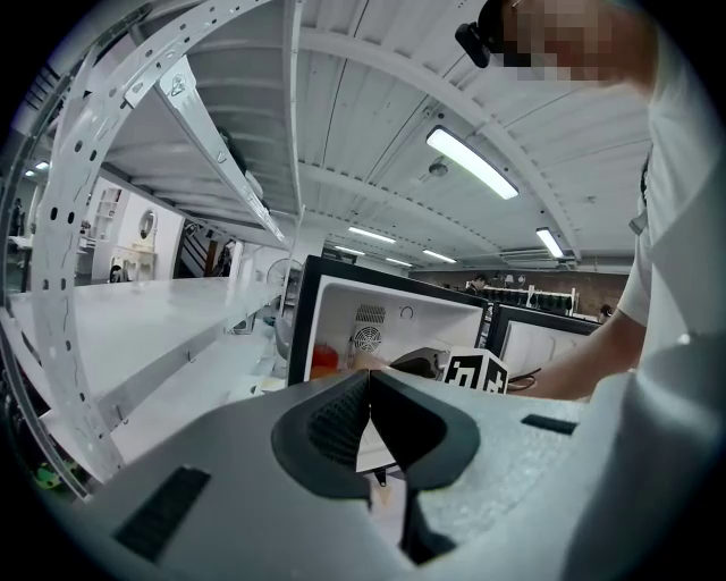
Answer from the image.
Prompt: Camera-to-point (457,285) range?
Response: 4.39 m.

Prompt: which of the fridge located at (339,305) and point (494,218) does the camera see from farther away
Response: Point (494,218).

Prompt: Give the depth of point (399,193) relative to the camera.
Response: 2.71 m.

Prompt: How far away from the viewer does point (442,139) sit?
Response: 1.07 m.

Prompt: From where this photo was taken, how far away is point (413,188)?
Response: 2.47 m.

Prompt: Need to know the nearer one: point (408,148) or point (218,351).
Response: Point (218,351).

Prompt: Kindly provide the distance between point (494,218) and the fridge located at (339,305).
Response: 3.41 m.

